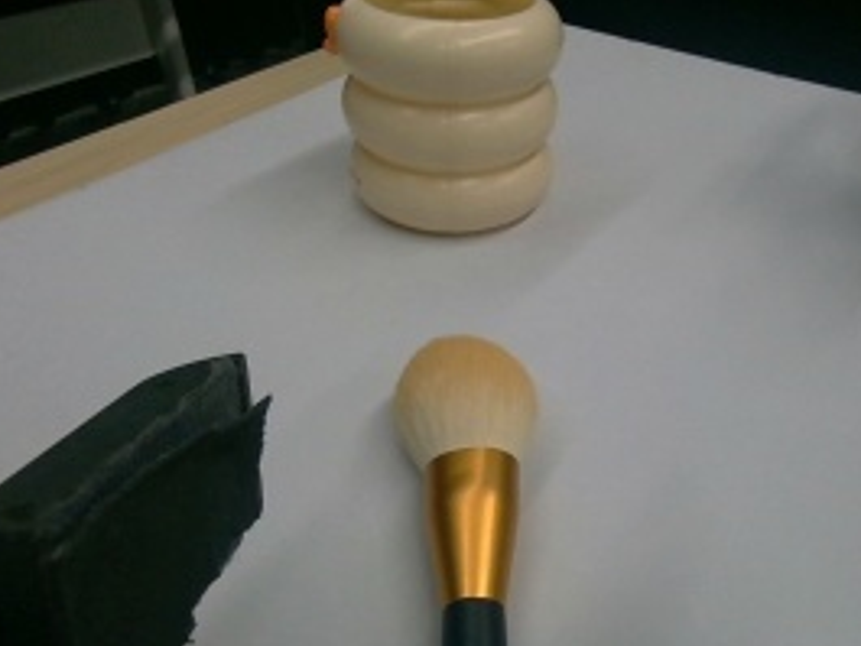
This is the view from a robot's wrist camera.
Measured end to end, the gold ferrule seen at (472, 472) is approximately 0.04 meters.
